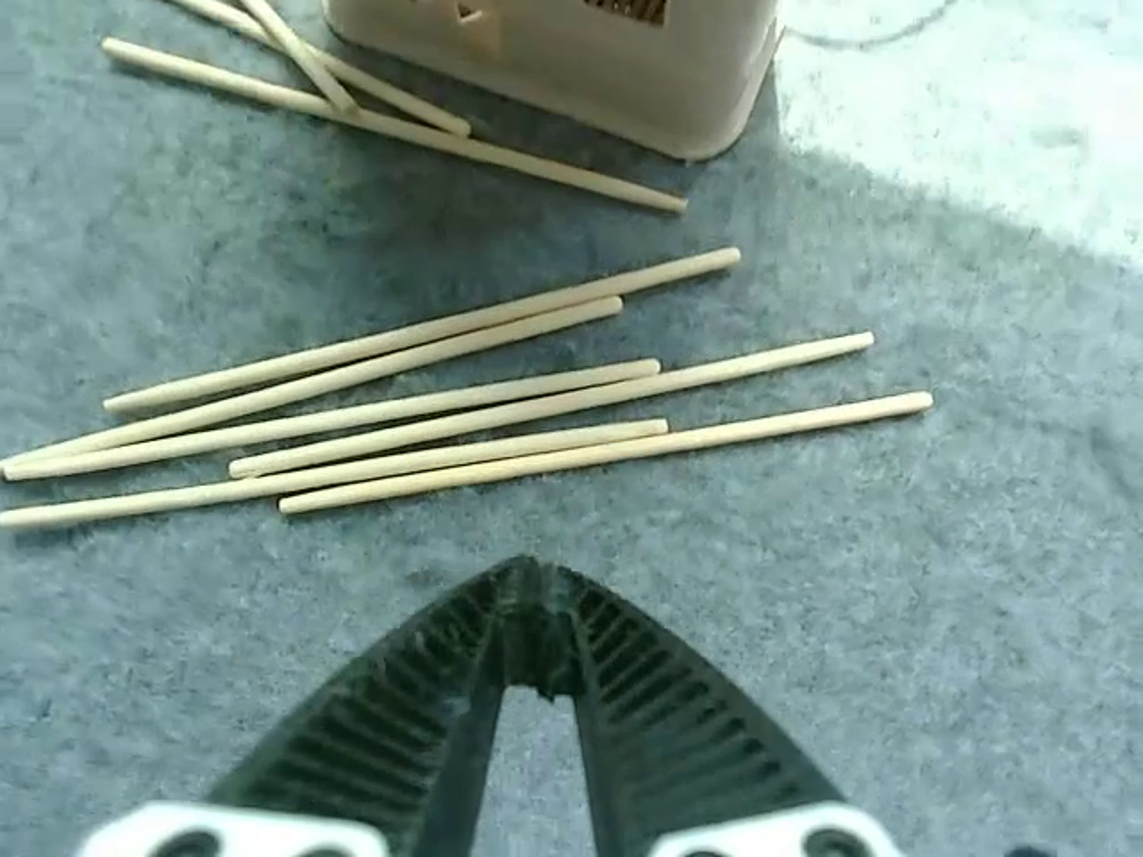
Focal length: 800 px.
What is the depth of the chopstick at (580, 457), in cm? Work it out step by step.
Actual span ≈ 19.4 cm
Edge pixels: (279, 507), (931, 400)
Span in the image = √((931 - 279)² + (507 - 400)²) = 661 px
Distance from the camera = focal length × actual span / span in the image = 800 × 19.4 / 661 = 23.5 cm
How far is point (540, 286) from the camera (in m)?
0.25
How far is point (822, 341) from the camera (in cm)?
24.3
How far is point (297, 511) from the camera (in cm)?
23.6
